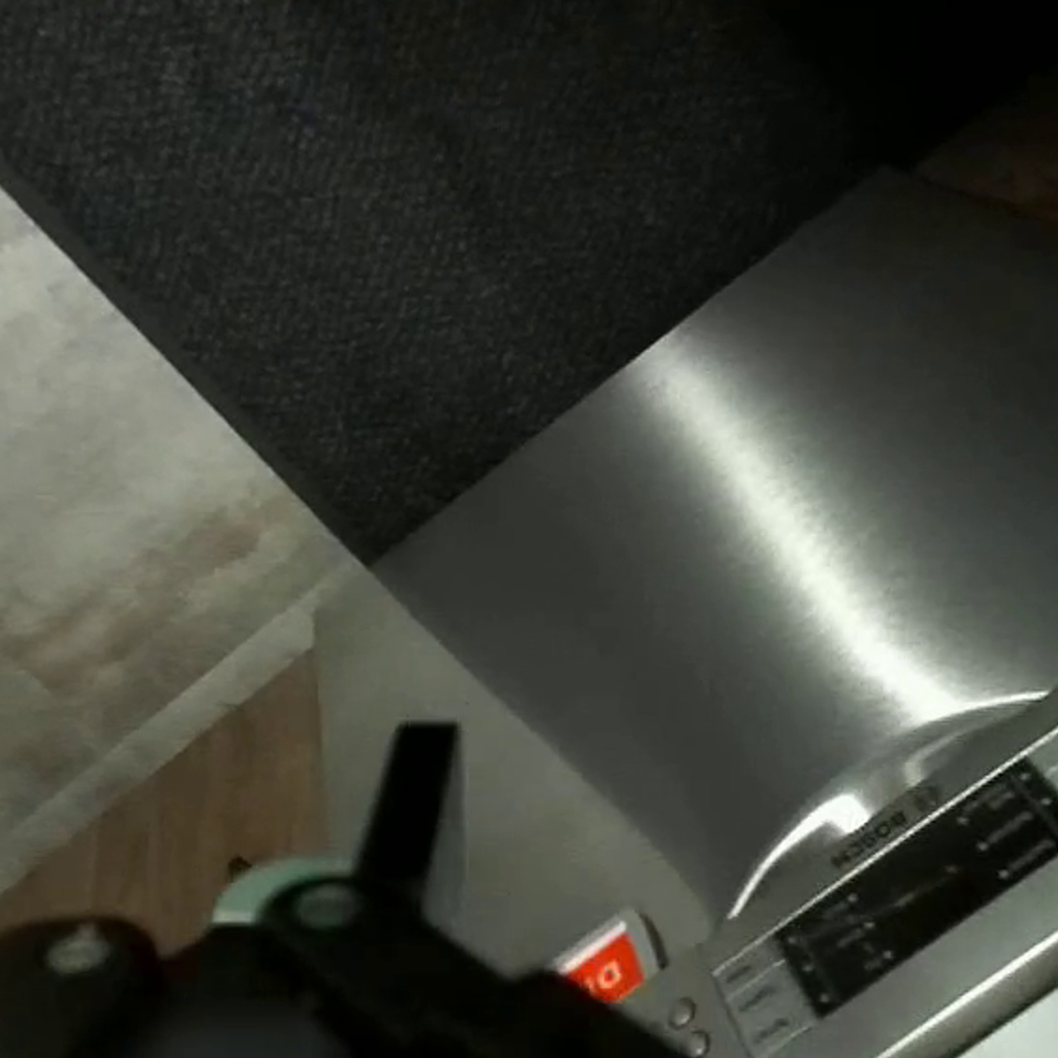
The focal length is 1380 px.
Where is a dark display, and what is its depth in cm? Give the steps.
Position in the image: (1006, 831)
Edges: (793, 976), (1056, 794)
Size in pixels = sqrt((1056 - 793)**2 + (976 - 794)**2) = 320 px
Physical size ~ 12.0 cm
Depth = focal length * physical size / size in pixels = 1380 * 12.0 / 320 = 51.8 cm
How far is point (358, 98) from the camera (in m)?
1.063
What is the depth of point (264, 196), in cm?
108.1
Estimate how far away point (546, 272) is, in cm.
114.8
